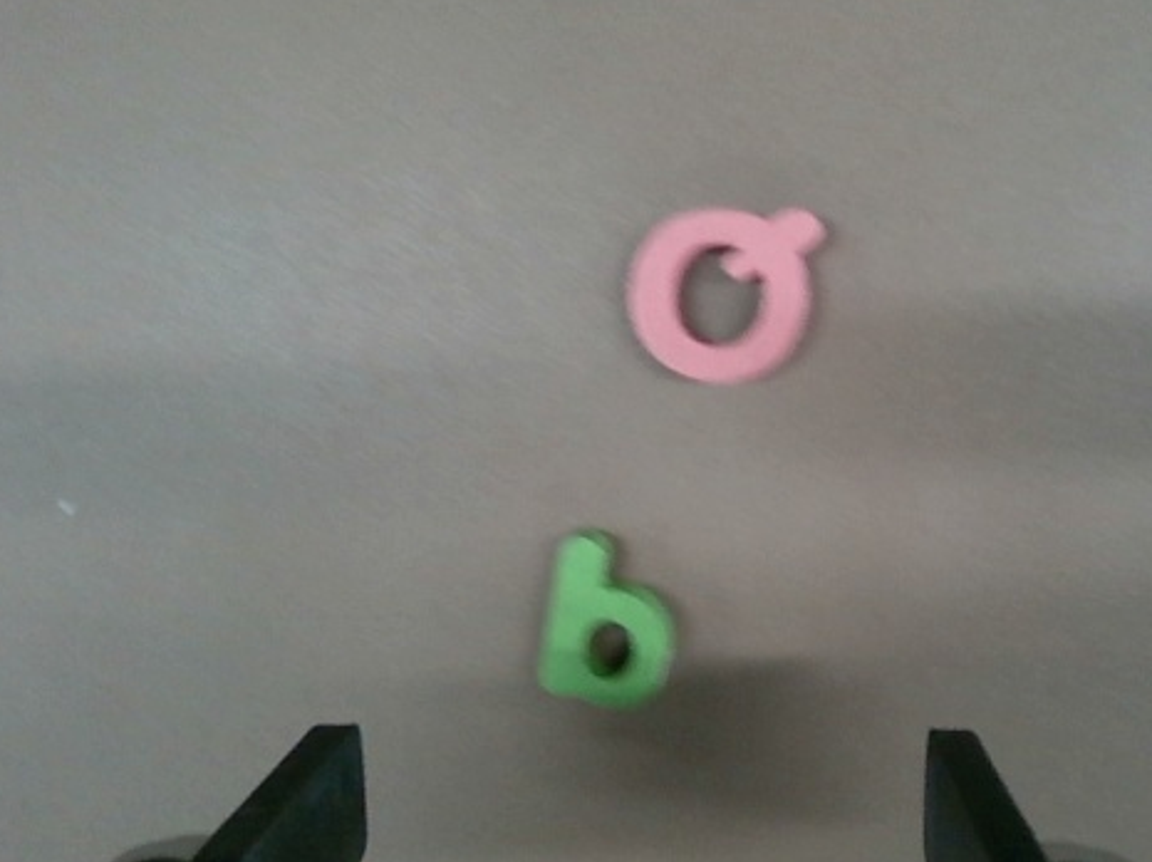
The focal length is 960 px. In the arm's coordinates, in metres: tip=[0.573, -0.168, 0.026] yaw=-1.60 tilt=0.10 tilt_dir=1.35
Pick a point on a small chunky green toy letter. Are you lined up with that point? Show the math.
Small chunky green toy letter: at (610, 630)
Spot straight below the gripper: (670, 709)
Gap right in the picture ≈ -0.011 m
Gap up in the picture ≈ 0.017 m
Picture right, in the arm's axes = (cos(yaw), sin(yaw)) = (cos(-1.60), sin(-1.60)) = (-0.029, -1.000)
Picture up, in the arm's axes = (-sin(yaw), cos(yaw)) = (1.000, -0.029)
Move = gap right × picture right + gap up × picture up = -0.011 × (-0.029, -1.000) + 0.017 × (1.000, -0.029) = (0.017, 0.011) m
New position = tip + move = (0.573, -0.168) + (0.017, 0.011) = (0.590, -0.157) m
Distance to move = √(0.017² + 0.011²) = 0.02025 m
Lined up (within 0.02 m)? 0.02025 ≥ 0.02, so no
